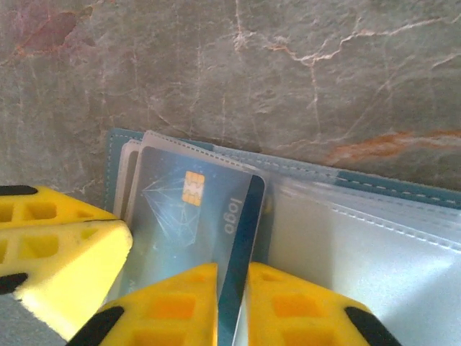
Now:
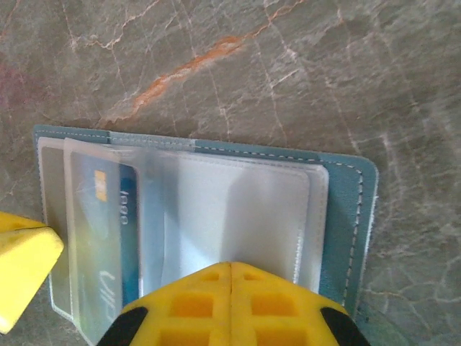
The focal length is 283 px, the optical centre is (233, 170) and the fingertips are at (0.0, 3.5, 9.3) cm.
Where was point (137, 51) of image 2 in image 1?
[362, 84]
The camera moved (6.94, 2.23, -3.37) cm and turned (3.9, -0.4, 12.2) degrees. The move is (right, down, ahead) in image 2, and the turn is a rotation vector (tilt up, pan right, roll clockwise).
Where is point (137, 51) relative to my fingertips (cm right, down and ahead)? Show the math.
Match in image 1: (362, 84)
Lens distortion: small
Corrected for the turn = (362, 84) rotated by (-3.9, 0.4, -12.2) degrees = (343, 79)
Parallax in x = 343 - 137 = 206 px
Pixels from centre = 343 - 233 = 110 px
Depth = (focal length · move right - pixels from centre · move ahead) / parallax = (283 · 6.94 - 110 · (-3.37)) / 206 = (1964.02 - (-370.7)) / 206 = 2334.72 / 206 = 11.3 cm
Right of the camera = (x - centre x) · depth / focal length = (137 - 233) · 11.3 / 283 = -3.8 cm
Down from the camera = (y - centre y) · depth / focal length = (51 - 170) · 11.3 / 283 = -4.8 cm
From the fingertips = (right, down, depth) - fingertips = (-3.8, -4.8, 11.3) - (0.0, 3.5, 9.3) = (-3.8, -8.3, 2.0) cm
Between the fingers? no
